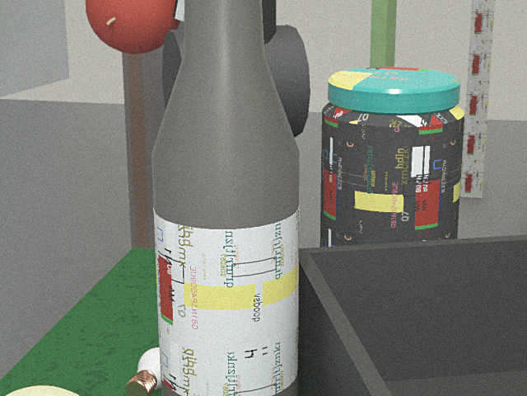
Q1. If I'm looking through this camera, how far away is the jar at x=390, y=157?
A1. Around 53.1 centimetres.

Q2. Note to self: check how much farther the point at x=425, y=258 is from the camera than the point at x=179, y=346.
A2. Around 7.7 centimetres.

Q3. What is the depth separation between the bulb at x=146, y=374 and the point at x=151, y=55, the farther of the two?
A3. Around 170.2 centimetres.

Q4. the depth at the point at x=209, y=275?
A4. Around 37.2 centimetres.

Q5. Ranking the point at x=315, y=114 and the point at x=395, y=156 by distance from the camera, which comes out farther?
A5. The point at x=315, y=114.

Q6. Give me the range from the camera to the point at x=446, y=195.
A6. Around 54.9 centimetres.

